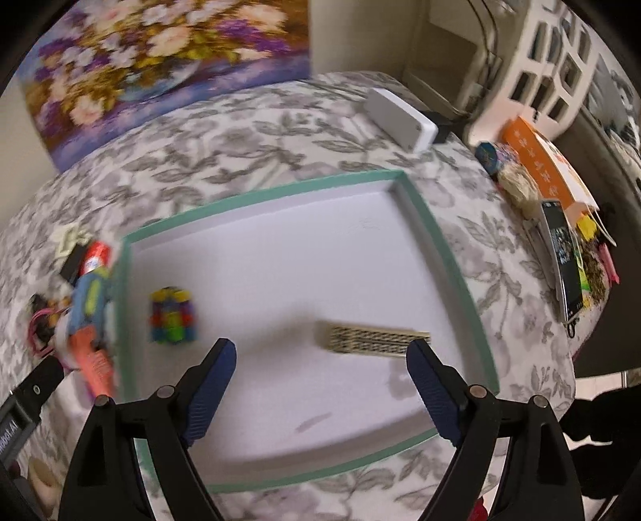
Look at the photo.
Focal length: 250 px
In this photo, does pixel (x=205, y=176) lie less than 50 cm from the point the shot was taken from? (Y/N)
Y

